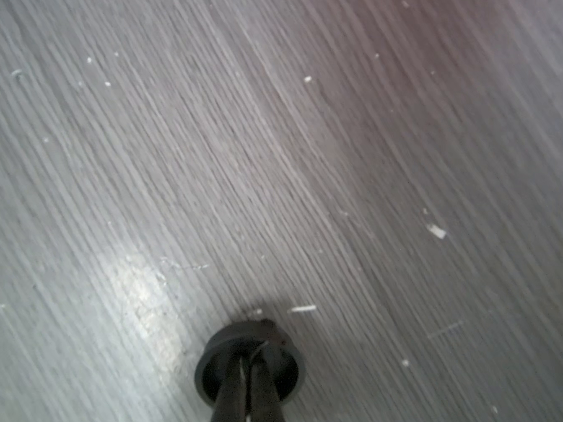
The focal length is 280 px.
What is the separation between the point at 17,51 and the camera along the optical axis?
97 millimetres

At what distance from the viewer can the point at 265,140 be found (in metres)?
0.105

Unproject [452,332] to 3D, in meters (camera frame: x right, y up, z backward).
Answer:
(0.062, -0.041, -0.108)

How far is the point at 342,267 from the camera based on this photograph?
0.346 feet

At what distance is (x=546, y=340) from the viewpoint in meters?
0.111

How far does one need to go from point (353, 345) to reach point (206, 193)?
0.244ft

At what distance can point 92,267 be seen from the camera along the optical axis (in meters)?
0.097

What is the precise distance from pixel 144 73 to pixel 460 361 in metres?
0.152

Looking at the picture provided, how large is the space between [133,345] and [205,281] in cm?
3.3

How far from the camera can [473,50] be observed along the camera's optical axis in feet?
0.369

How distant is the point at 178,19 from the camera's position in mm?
103

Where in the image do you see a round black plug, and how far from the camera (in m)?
(233,339), 0.088 m

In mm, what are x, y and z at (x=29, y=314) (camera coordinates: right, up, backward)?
(-91, -35, -95)

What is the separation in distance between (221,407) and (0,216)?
0.331 feet

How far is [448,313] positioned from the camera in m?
0.108
